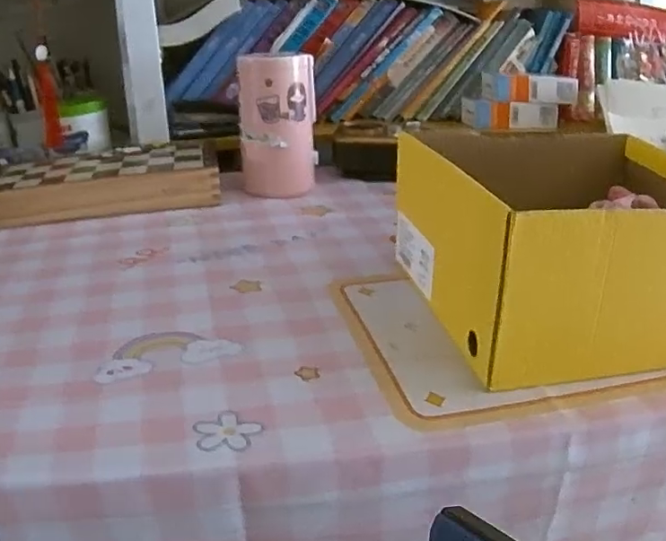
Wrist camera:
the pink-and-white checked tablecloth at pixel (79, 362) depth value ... 44.1 cm
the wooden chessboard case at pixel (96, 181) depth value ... 71.1 cm
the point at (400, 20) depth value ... 94.4 cm
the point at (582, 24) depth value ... 100.8 cm
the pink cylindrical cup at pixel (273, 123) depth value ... 74.2 cm
